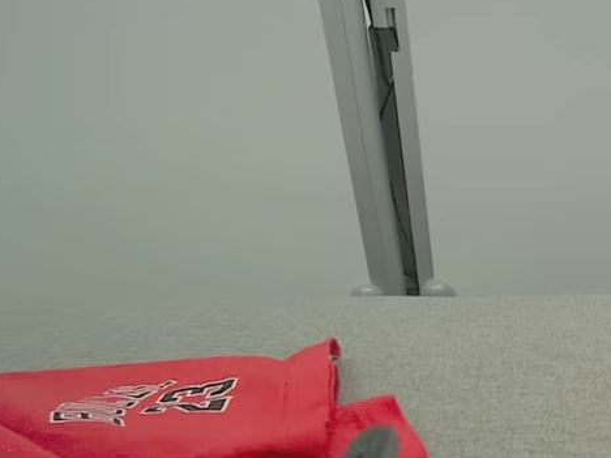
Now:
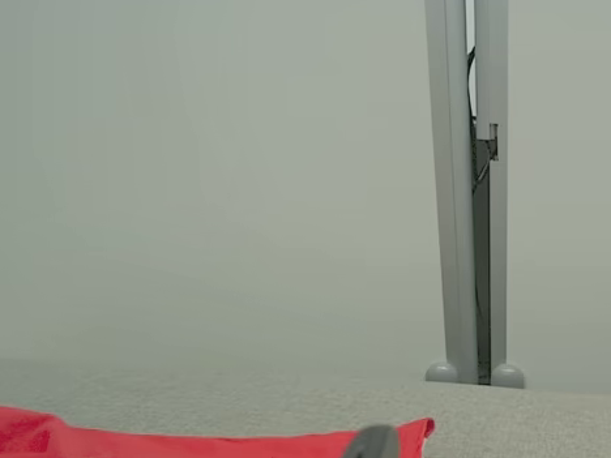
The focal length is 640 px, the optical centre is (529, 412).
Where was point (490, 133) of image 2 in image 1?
[387, 20]
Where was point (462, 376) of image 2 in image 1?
[387, 293]
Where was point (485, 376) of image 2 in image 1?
[410, 291]
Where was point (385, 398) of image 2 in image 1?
[283, 314]
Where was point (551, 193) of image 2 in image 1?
[462, 86]
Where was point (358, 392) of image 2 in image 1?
[253, 310]
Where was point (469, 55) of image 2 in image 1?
out of view
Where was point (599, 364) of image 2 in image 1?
[532, 273]
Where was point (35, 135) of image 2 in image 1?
out of view
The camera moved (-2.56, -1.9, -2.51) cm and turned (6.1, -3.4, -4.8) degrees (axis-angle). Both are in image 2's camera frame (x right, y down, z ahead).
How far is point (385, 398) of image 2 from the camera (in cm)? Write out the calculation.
Match in image 1: (283, 314)
Lens distortion: small
Without the rotation = (283, 314) rotated by (-6.1, 3.4, 4.8) degrees = (334, 366)
Parallax in x = 334 - 385 = -51 px
Pixels from centre = 334 - 529 = -195 px
Depth = (focal length · move right - pixels from centre · move ahead) / parallax = (640 · (-2.56) - (-195) · (-2.51)) / (-51) = (-1638.4 - 489.45) / (-51) = -2127.85 / (-51) = 41.7 cm
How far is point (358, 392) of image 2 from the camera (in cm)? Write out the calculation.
Match in image 1: (253, 310)
Lens distortion: small
Without the rotation = (253, 310) rotated by (-6.1, 3.4, 4.8) degrees = (306, 360)
Parallax in x = 306 - 358 = -52 px
Pixels from centre = 306 - 529 = -223 px
Depth = (focal length · move right - pixels from centre · move ahead) / parallax = (640 · (-2.56) - (-223) · (-2.51)) / (-52) = (-1638.4 - 559.73) / (-52) = -2198.13 / (-52) = 42.3 cm
